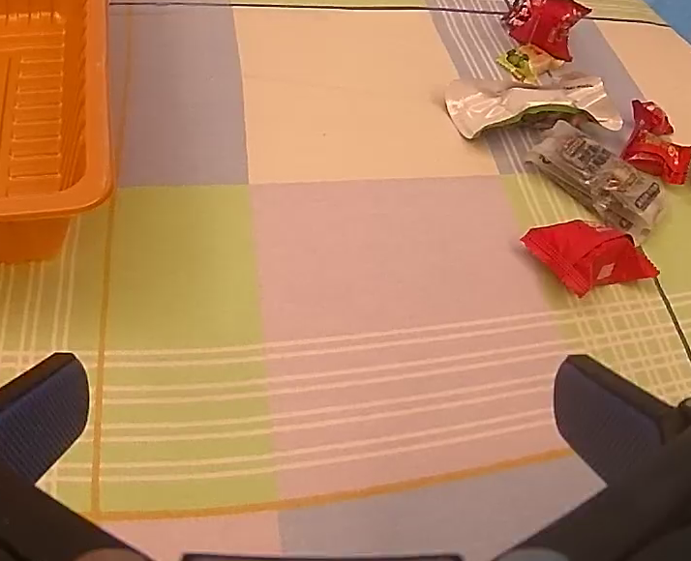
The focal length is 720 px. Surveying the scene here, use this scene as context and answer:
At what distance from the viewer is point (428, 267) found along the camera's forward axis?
365mm

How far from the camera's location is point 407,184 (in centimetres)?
39.9

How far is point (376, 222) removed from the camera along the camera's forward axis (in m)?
0.377

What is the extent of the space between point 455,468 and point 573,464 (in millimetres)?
56

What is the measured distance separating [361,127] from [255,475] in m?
0.222

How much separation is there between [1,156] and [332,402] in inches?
8.68

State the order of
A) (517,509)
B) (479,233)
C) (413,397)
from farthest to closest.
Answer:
(479,233) > (413,397) > (517,509)

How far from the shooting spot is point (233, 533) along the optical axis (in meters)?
0.267

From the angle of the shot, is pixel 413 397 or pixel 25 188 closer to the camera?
pixel 413 397

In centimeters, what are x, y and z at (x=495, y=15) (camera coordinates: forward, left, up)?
(52.8, -11.9, 20.3)

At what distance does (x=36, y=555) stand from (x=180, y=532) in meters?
0.213

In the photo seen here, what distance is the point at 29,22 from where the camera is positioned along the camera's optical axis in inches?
16.94

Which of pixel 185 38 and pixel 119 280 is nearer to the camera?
pixel 119 280

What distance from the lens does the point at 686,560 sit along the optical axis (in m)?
0.061

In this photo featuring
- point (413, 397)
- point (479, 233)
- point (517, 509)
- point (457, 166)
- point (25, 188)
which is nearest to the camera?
point (517, 509)

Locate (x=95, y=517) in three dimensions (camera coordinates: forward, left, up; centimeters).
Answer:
(25.9, 9.5, -9.4)

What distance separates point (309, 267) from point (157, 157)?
0.349 feet

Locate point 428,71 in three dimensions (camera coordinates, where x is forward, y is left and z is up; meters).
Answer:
(0.467, -0.056, 0.139)

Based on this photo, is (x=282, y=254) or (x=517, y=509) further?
(x=282, y=254)

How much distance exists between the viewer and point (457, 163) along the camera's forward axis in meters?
0.415

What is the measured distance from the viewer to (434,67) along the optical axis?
1.544ft

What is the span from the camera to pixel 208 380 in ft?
1.001

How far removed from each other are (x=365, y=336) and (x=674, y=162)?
0.804 ft
